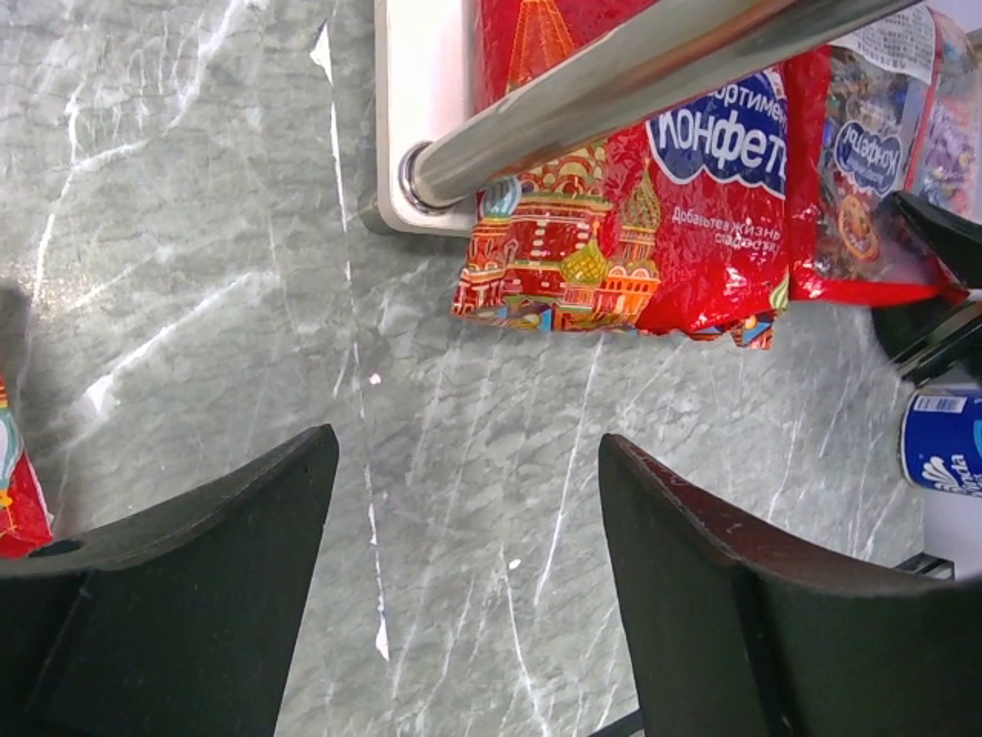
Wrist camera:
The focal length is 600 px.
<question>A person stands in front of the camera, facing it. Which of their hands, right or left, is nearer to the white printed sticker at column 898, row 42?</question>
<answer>left</answer>
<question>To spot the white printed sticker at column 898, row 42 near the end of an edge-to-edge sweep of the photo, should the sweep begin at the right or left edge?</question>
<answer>left</answer>
